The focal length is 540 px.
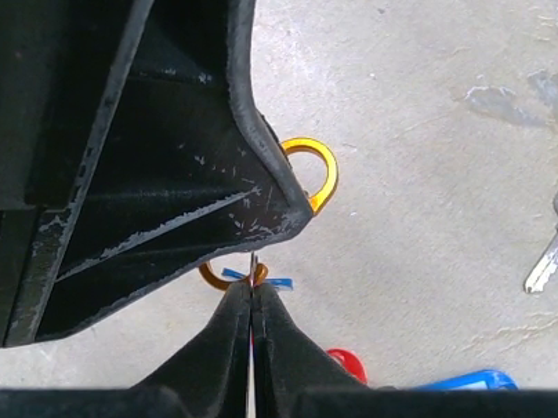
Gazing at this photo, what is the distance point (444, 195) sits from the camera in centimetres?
22.7

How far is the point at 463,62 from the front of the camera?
0.236m

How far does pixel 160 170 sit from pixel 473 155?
168 mm

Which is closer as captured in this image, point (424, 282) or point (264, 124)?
point (264, 124)

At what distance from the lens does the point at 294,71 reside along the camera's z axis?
23.8cm

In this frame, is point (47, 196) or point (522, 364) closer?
point (47, 196)

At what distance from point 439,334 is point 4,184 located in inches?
7.69

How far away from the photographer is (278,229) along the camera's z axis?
5.49 inches

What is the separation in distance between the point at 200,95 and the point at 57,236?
28 millimetres

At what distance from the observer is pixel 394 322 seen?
0.718ft

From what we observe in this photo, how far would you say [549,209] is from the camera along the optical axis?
0.737ft

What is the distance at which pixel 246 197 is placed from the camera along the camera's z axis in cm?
12.0

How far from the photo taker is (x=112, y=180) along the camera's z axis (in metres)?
0.091

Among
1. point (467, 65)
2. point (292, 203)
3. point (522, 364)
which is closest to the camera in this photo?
point (292, 203)

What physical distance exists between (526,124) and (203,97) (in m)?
0.190

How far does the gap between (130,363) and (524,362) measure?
159mm

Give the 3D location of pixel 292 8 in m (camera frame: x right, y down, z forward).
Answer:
(0.005, -0.088, 0.243)

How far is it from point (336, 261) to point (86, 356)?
0.111 metres

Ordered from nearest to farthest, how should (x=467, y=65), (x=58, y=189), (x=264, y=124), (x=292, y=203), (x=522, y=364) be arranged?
(x=58, y=189), (x=264, y=124), (x=292, y=203), (x=522, y=364), (x=467, y=65)

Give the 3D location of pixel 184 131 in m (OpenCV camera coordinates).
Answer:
(-0.016, -0.013, 0.089)

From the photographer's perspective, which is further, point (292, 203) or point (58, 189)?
point (292, 203)

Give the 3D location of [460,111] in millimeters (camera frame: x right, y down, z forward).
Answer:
(76, -41, 233)

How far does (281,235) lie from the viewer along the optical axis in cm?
14.3
